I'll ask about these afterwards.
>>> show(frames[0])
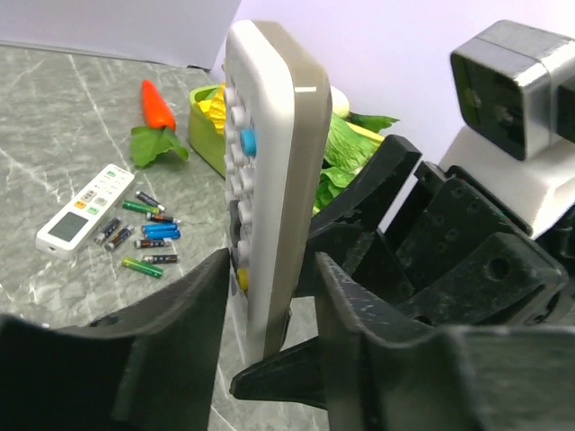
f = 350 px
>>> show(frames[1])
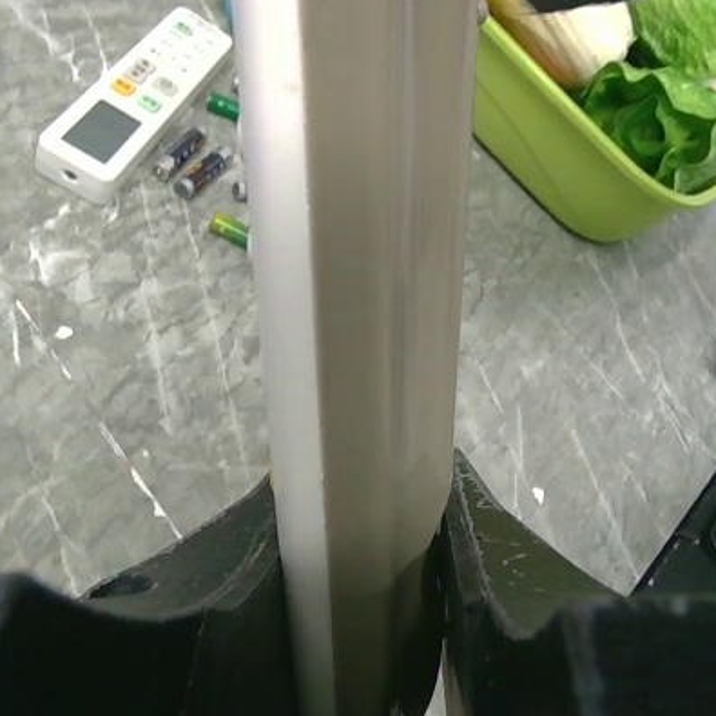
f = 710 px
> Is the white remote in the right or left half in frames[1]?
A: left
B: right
A
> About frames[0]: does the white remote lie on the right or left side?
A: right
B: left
B
